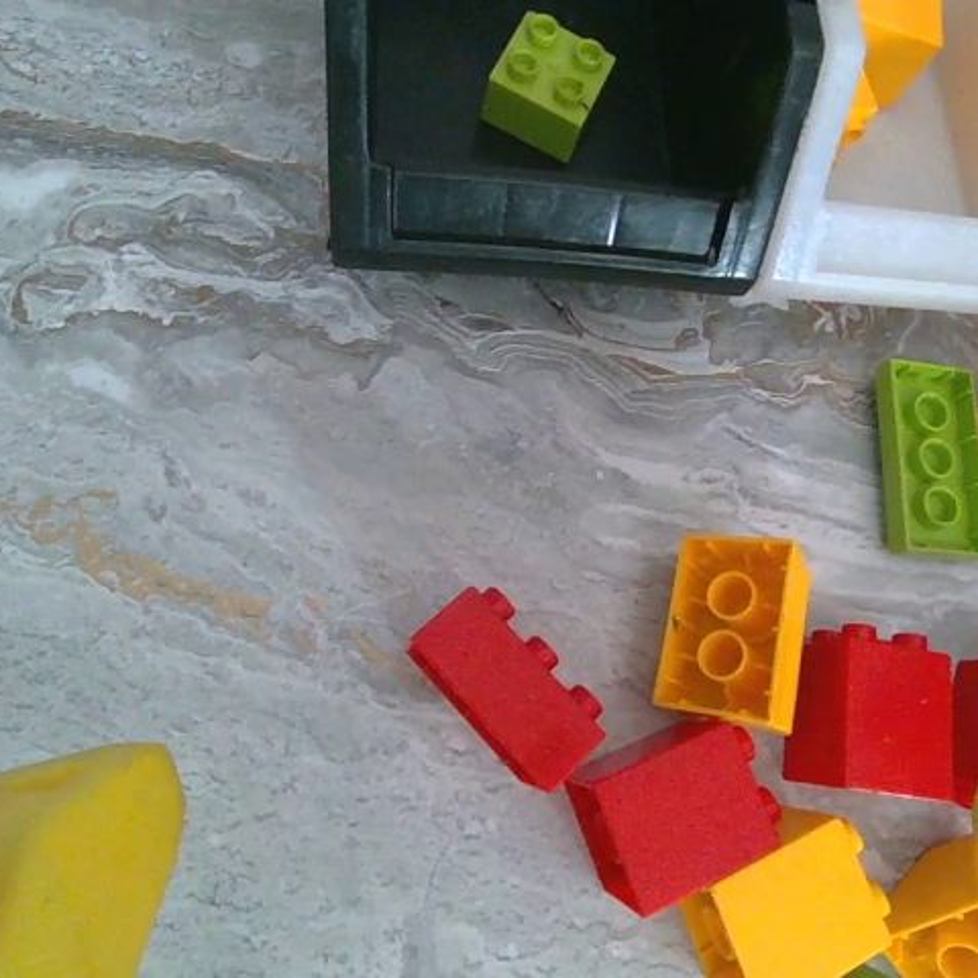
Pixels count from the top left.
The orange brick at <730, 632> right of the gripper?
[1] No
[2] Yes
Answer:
2
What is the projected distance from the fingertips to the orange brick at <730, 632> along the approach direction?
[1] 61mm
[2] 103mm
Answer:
2
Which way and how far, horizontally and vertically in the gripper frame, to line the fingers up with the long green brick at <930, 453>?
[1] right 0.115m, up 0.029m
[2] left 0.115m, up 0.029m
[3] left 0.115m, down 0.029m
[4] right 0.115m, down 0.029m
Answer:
4
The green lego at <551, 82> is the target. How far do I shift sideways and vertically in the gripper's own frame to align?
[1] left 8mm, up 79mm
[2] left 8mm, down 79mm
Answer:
1
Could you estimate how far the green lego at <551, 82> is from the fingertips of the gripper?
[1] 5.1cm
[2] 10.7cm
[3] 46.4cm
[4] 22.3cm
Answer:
4
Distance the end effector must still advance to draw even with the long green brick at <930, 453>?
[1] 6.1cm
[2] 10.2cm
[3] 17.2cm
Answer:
3
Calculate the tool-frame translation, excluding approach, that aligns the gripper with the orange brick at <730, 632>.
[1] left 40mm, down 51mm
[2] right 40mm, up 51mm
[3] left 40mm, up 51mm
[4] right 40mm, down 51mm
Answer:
4
